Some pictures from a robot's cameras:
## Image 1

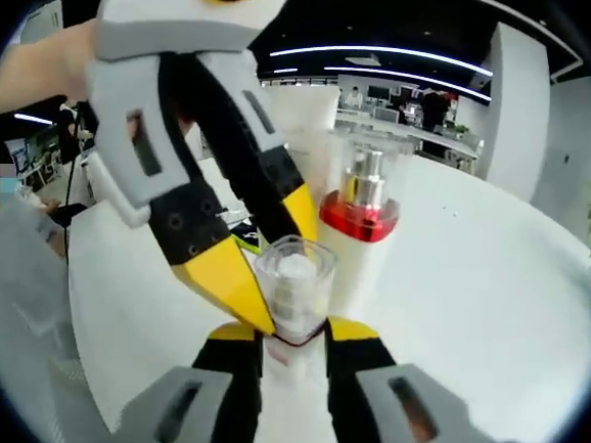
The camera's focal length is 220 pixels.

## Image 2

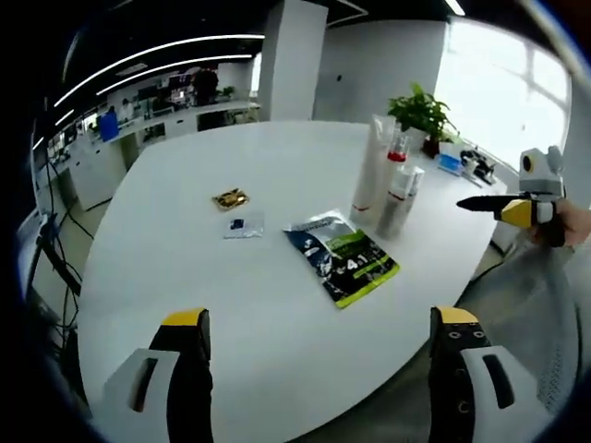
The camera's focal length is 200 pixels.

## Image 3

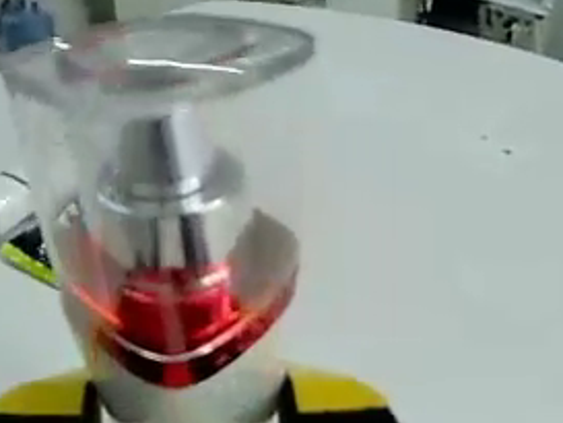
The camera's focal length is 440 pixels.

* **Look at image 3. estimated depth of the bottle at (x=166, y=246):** 0.060 m
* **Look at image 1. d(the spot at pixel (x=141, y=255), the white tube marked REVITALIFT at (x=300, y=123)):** 0.279 m
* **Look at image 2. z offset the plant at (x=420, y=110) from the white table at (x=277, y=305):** 0.566 m
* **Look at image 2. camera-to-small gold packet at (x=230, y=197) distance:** 0.363 m
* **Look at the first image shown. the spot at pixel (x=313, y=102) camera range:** 0.099 m
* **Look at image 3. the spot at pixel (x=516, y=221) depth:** 0.303 m
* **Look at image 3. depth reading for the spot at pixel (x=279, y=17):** 0.836 m
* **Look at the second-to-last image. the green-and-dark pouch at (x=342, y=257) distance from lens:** 0.270 m
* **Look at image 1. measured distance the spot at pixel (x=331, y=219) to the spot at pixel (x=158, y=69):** 0.107 m
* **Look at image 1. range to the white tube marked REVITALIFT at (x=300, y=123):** 0.105 m
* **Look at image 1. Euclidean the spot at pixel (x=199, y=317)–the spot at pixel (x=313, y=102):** 0.201 m
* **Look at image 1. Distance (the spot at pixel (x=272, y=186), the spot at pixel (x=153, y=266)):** 0.233 m
